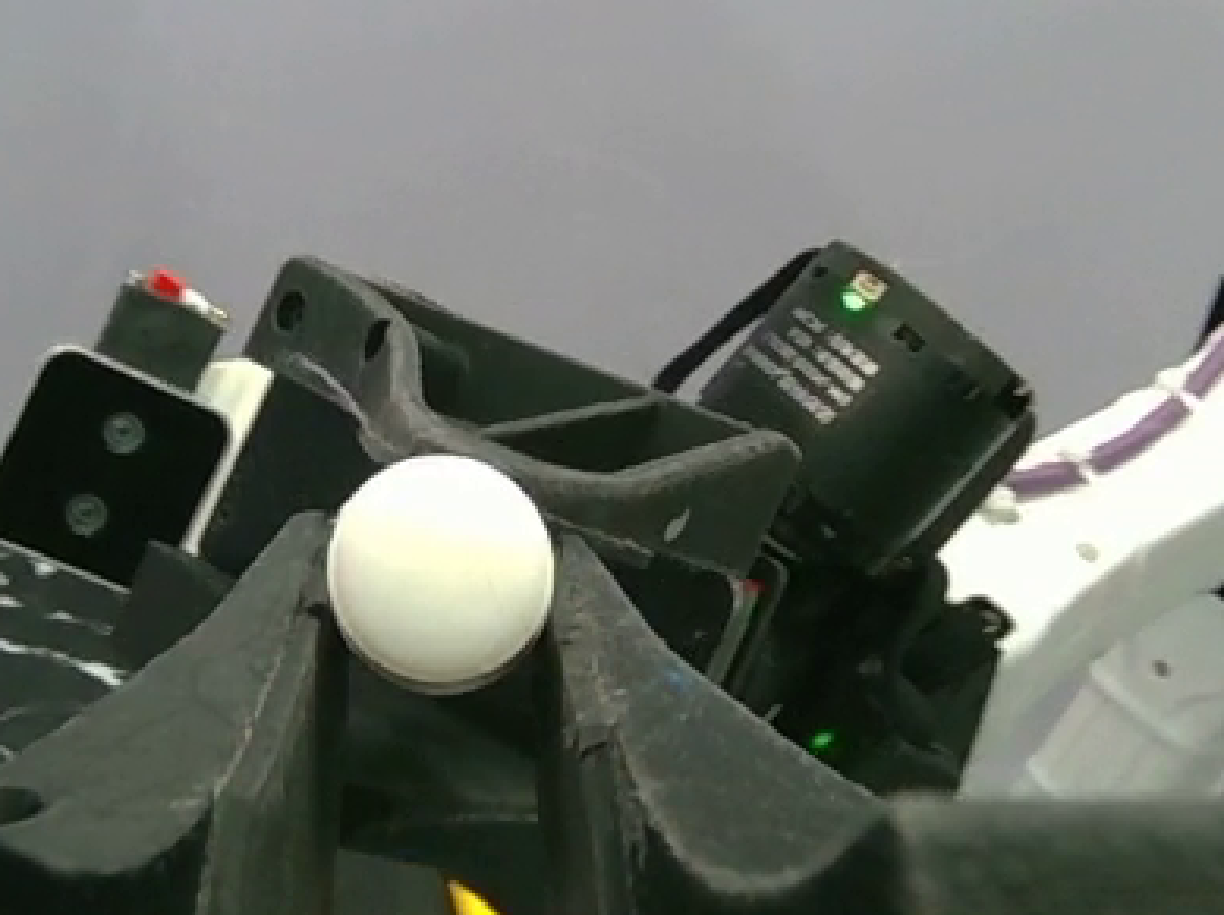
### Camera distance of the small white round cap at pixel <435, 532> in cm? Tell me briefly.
It's 11.2 cm away.

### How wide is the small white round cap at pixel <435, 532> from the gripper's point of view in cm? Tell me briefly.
roughly 1.9 cm

